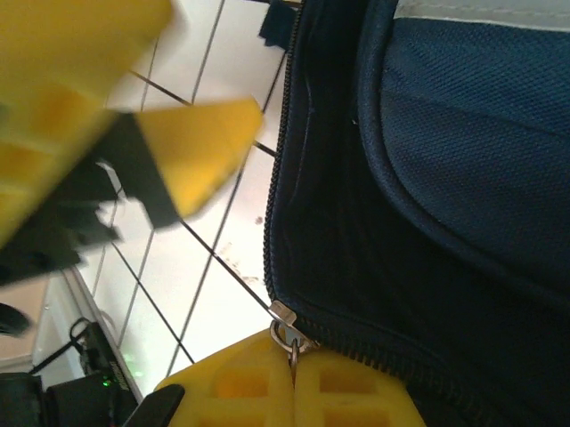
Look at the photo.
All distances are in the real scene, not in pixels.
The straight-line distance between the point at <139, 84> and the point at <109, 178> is 29 centimetres.
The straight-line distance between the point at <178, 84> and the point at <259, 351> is 33 centimetres.
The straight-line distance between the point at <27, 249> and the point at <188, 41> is 29 centimetres.
